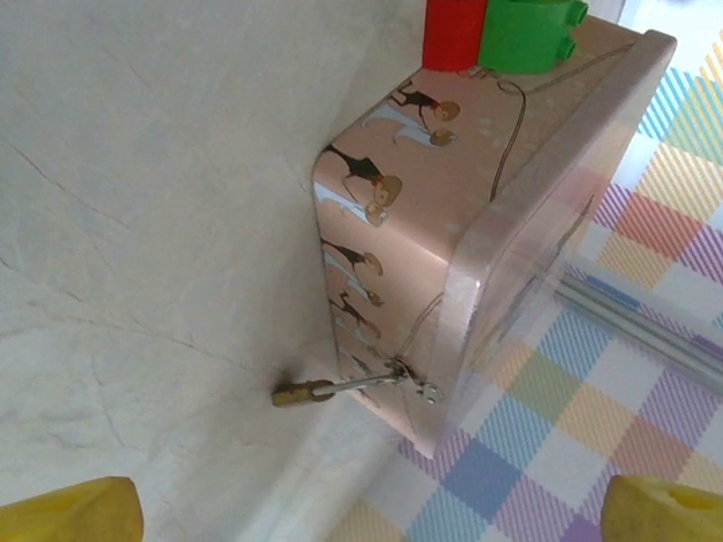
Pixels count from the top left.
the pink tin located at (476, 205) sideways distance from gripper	42 mm to the right
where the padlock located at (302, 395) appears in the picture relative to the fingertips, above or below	above
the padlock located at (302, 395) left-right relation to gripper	left
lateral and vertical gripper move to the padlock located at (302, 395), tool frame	34 mm to the left, then 105 mm down
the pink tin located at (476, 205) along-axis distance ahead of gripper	123 mm
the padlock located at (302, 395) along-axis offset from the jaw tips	176 mm
